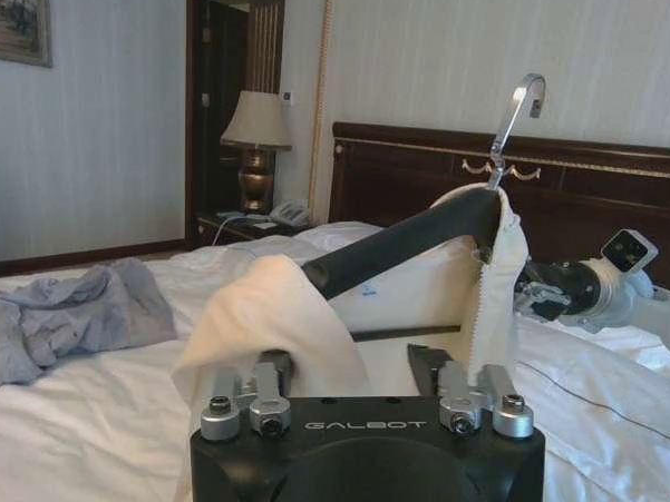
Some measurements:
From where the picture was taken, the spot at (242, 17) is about 354 cm away.
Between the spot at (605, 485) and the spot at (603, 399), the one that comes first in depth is the spot at (605, 485).
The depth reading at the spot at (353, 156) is 246 cm.
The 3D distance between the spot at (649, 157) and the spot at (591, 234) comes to 33 cm.
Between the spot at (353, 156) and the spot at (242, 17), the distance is 193 cm.
